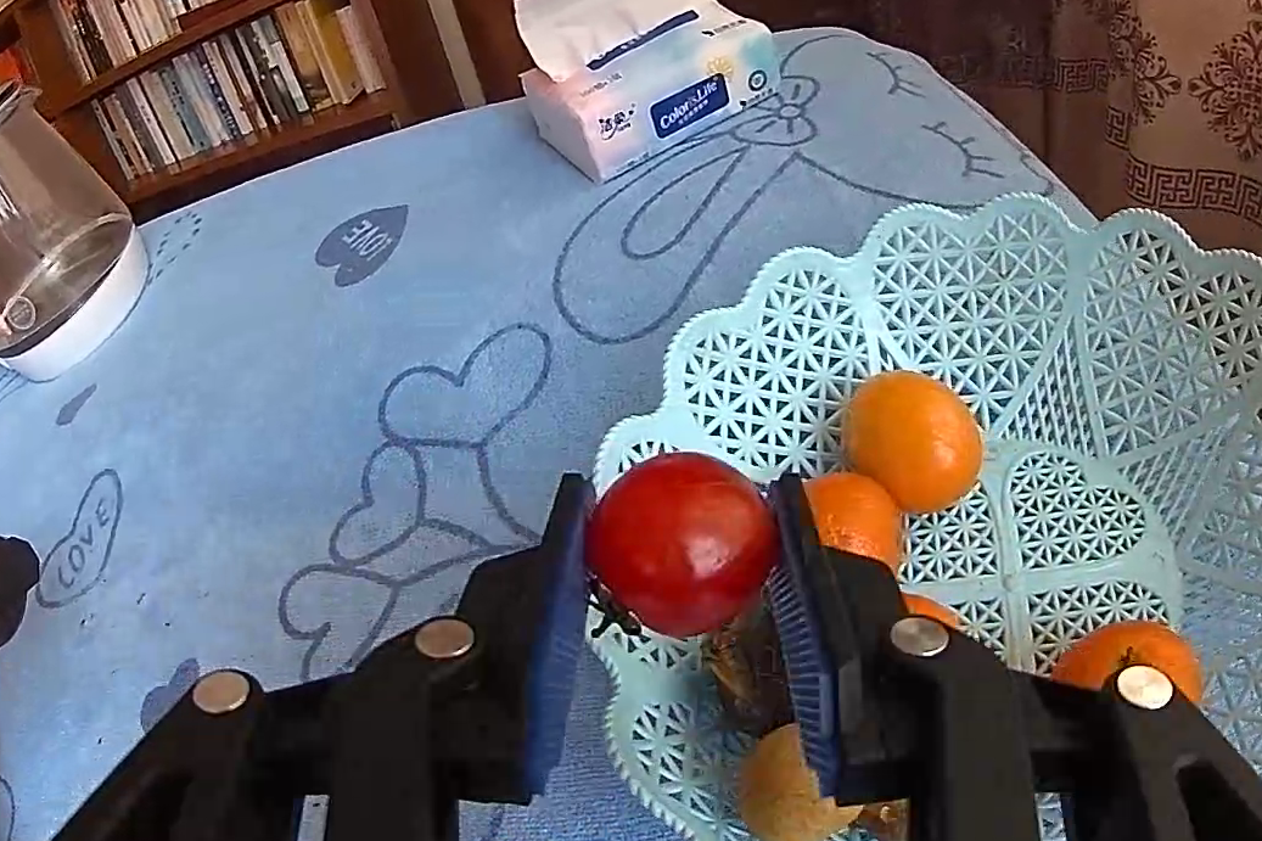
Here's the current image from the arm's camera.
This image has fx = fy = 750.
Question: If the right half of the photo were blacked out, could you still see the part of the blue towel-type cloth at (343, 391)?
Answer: Yes

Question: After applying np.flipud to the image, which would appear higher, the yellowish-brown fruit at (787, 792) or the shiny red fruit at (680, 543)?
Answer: The yellowish-brown fruit

